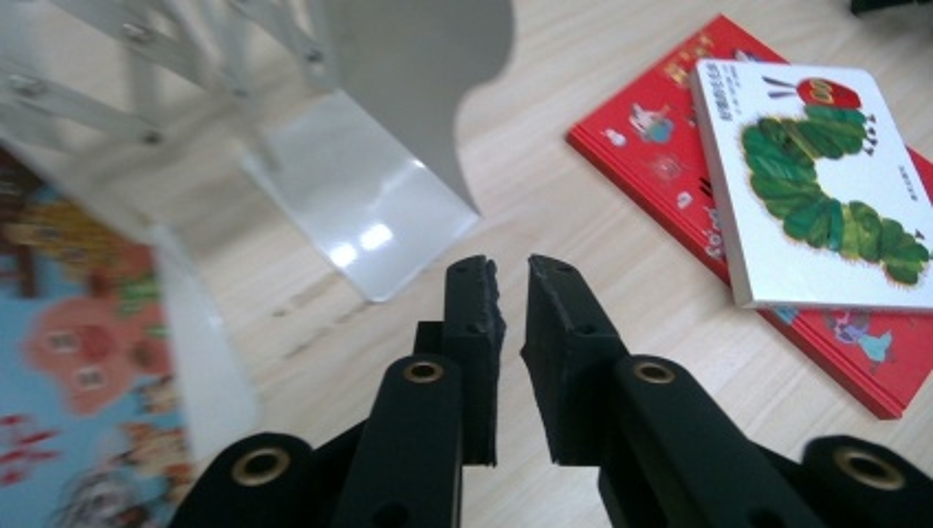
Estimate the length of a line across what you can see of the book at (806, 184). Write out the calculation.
Actual size ≈ 13.1 cm
Endpoints: (714, 184), (923, 184)
Apparent size = 923 − 714 = 209 px
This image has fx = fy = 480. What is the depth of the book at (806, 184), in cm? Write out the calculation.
Depth = focal length × actual size / apparent size = 480 × 13.1 / 209 = 30.1 cm
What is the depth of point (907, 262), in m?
0.27
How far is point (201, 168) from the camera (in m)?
0.30
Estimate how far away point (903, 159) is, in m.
0.30
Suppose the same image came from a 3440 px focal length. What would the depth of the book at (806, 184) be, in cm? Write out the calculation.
Depth = focal length × actual size / apparent size = 3440 × 13.1 / 209 = 215.6 cm
